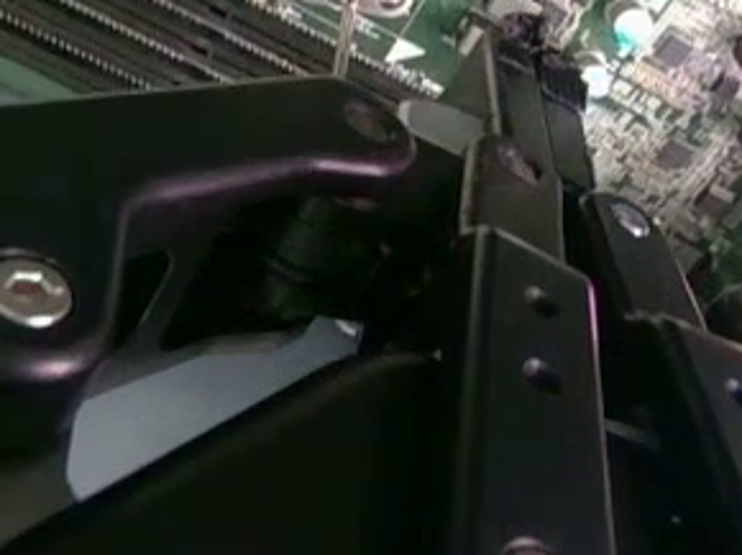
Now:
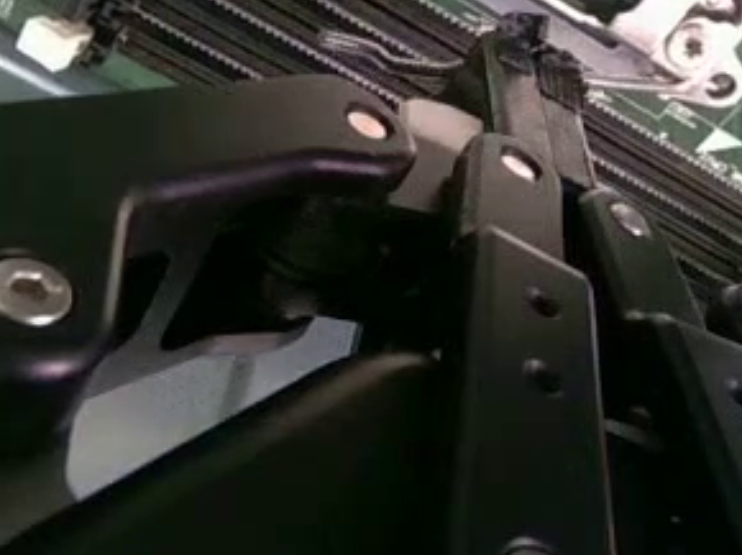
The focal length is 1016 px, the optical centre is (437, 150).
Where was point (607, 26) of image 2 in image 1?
out of view
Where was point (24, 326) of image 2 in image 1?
on the gripper
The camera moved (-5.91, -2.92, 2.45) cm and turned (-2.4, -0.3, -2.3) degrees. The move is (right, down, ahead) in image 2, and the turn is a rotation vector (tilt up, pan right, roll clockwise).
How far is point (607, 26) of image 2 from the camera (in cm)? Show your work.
Match in image 1: out of view, so can't triangulate
Estimated depth: about 17.5 cm
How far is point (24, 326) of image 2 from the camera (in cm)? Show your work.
Match in image 1: it moves with the camera, so can't triangulate
Estimated depth: about 6.8 cm
